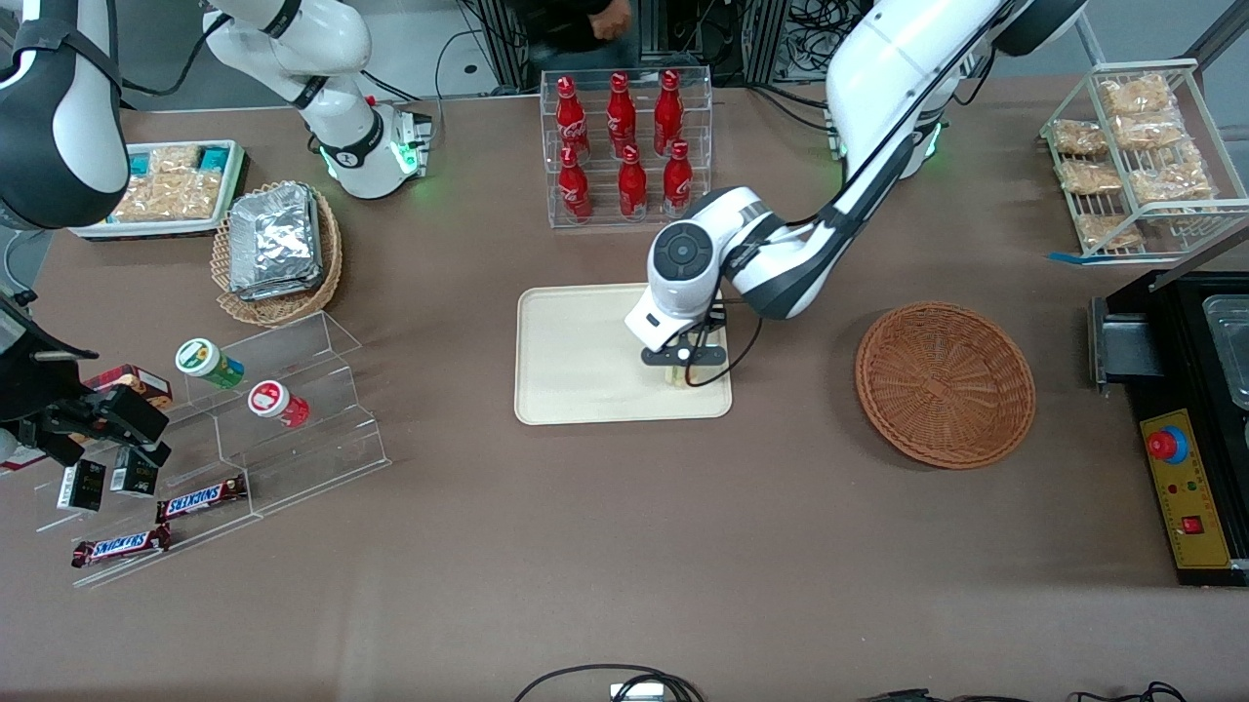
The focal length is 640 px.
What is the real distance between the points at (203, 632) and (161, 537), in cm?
16.7
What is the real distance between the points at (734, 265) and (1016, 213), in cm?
78.4
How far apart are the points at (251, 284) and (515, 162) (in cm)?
54.6
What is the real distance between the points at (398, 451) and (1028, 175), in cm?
128.9
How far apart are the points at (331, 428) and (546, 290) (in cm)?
45.1
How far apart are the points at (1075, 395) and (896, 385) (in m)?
0.303
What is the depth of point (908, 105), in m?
0.646
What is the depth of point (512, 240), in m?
1.256
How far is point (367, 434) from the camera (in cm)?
111.2
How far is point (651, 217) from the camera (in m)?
1.244
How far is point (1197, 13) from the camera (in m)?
2.404
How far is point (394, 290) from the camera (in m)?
1.224
